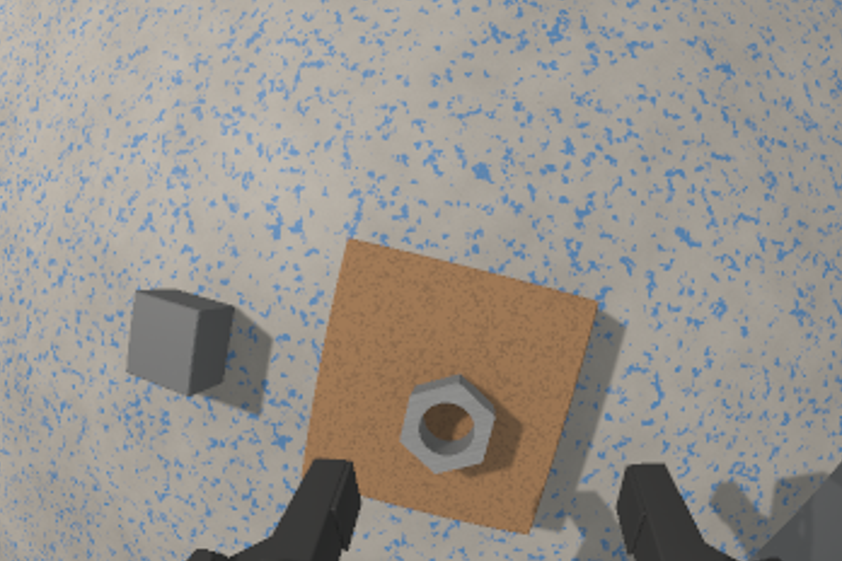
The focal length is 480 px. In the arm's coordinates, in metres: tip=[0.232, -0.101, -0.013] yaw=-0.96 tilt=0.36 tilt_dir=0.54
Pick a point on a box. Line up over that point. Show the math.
Box: at (431, 339)
Spot straight below the gripper: (485, 409)
Gap right in the image: about -0.021 m
Gap up in the image: about 0.023 m
Image right, in the arm's axes = (cos(yaw), sin(yaw)) = (cos(-0.96), sin(-0.96)) = (0.574, -0.819)
Image up, in the arm's axes = (-sin(yaw), cos(yaw)) = (0.819, 0.574)
Move = gap right * image right + gap up * image up = -0.021 * (0.574, -0.819) + 0.023 * (0.819, 0.574) = (0.007, 0.030) m
Goal = tip + move = (0.232, -0.101) + (0.007, 0.030) = (0.239, -0.071) m
Length of the move = sqrt(0.007^2 + 0.030^2) = 0.031 m
Lined up already (within 0.02 m)? 0.031 >= 0.02, so no
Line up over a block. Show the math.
Block: at (180, 339)
Spot straight below the gripper: (485, 409)
Gap right in the image: about -0.132 m
Gap up in the image: about 0.022 m
Image right, in the arm's axes = (cos(yaw), sin(yaw)) = (cos(-0.96), sin(-0.96)) = (0.574, -0.819)
Image up, in the arm's axes = (-sin(yaw), cos(yaw)) = (0.819, 0.574)
Move = gap right * image right + gap up * image up = -0.132 * (0.574, -0.819) + 0.022 * (0.819, 0.574) = (-0.058, 0.121) m
Goal = tip + move = (0.232, -0.101) + (-0.058, 0.121) = (0.174, 0.020) m
Length of the move = sqrt((-0.058)^2 + 0.121^2) = 0.134 m
Lined up already (within 0.02 m)? 0.134 >= 0.02, so no
